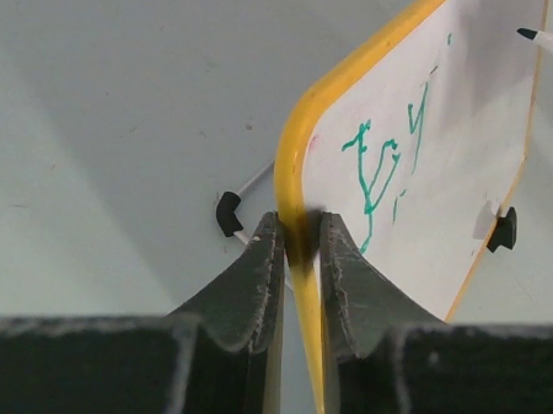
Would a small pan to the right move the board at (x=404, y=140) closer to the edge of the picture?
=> no
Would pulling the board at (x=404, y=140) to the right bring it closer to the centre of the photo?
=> no
